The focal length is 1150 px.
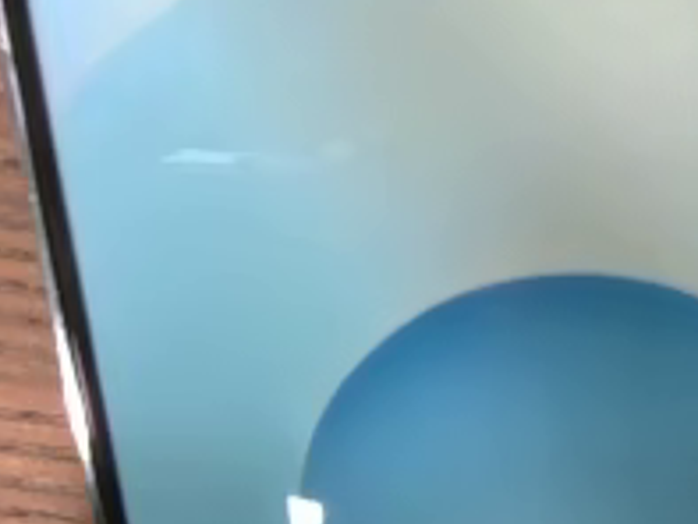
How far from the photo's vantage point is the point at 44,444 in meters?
0.097

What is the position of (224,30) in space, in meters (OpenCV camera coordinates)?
(-0.007, -0.014, 0.075)

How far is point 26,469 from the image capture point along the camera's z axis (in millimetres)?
99

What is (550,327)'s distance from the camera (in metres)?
0.076

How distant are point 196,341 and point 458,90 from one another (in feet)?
0.085

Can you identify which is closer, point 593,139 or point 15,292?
point 593,139

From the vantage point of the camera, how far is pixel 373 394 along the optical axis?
81 mm

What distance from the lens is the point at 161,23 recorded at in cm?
7.6

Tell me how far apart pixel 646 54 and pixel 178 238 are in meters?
0.033

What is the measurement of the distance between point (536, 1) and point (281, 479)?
38 mm

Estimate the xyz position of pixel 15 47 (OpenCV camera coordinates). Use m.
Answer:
(-0.020, -0.013, 0.080)

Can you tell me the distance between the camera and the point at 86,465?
0.297ft

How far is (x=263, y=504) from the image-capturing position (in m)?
0.086

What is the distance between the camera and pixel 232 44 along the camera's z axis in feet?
0.248

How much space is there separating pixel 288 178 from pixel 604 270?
0.069 ft

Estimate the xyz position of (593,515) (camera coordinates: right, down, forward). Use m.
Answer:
(0.017, 0.018, 0.080)

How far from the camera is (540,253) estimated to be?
75mm
